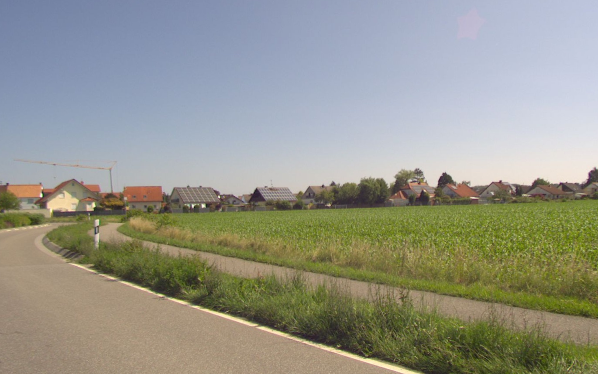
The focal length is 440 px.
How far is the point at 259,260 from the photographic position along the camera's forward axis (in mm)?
13091

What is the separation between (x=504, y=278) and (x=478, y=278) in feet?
2.18

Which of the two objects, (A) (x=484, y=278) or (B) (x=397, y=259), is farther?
(B) (x=397, y=259)

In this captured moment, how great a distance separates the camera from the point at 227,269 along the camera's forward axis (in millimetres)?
11479

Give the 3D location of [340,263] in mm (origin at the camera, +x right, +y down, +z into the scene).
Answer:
(1143, 2023, 11705)

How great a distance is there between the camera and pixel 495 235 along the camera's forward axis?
20565mm

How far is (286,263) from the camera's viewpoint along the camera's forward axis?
12140 mm

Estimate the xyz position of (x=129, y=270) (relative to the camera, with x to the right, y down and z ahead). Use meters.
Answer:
(-3.76, 1.82, 10.02)

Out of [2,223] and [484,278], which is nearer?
[484,278]

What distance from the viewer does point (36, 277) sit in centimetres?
1006

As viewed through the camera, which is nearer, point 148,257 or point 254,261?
point 148,257

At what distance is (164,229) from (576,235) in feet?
64.5

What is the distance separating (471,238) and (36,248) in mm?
18407

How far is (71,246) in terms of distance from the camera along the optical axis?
15.6 meters

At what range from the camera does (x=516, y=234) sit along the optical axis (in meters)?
19.8

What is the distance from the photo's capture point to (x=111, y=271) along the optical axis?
10998mm

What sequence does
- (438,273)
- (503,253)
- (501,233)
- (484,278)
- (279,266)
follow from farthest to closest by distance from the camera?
(501,233)
(503,253)
(279,266)
(438,273)
(484,278)

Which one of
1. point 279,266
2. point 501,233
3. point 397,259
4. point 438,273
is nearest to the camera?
point 438,273

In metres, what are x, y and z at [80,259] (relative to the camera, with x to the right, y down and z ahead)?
(-6.32, 2.06, 13.23)

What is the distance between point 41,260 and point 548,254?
16.6 m

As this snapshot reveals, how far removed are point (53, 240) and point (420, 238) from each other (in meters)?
16.8

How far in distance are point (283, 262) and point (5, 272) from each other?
21.9ft

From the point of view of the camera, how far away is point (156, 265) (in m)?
9.41
